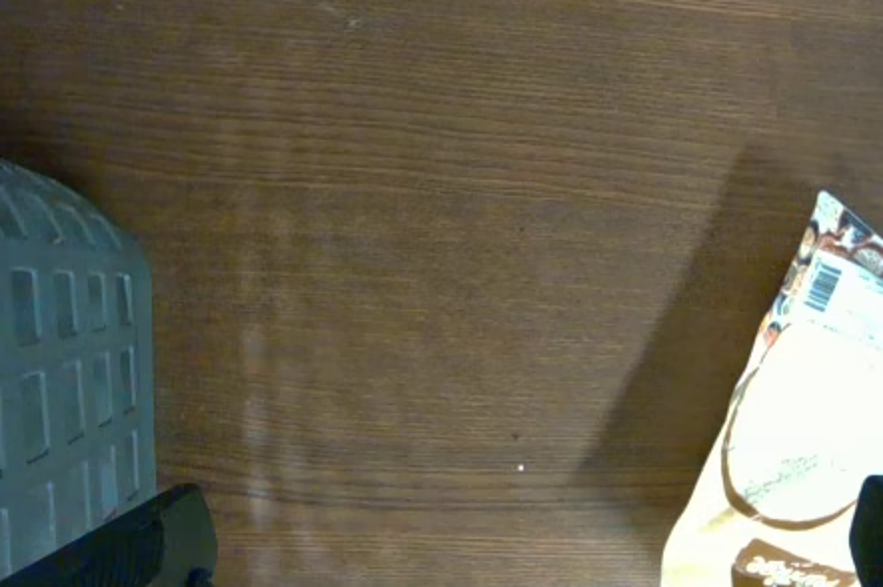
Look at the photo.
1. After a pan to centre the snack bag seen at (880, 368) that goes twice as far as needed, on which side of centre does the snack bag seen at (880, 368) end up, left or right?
left
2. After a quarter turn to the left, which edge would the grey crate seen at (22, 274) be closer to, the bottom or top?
bottom
